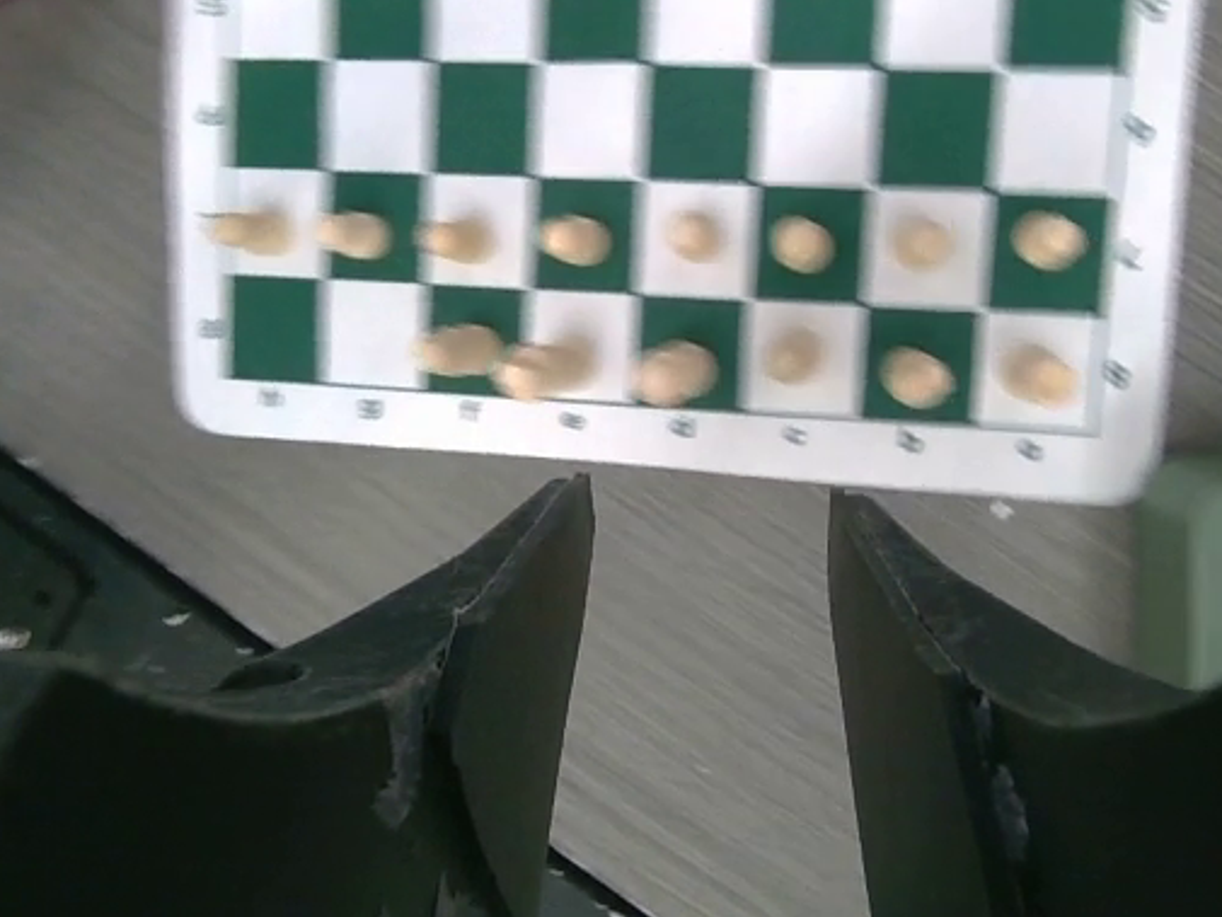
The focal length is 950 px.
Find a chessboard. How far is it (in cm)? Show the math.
Location: (748, 146)
Edges: (170, 160), (1184, 160)
Span in the image = 1184 - 170 = 1014 px
True span ≈ 33.6 cm
Distance = focal length · true span / span in the image = 950 · 33.6 / 1014 = 31.5 cm
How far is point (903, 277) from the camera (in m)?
0.298
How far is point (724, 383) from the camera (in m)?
0.310
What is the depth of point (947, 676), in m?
0.076
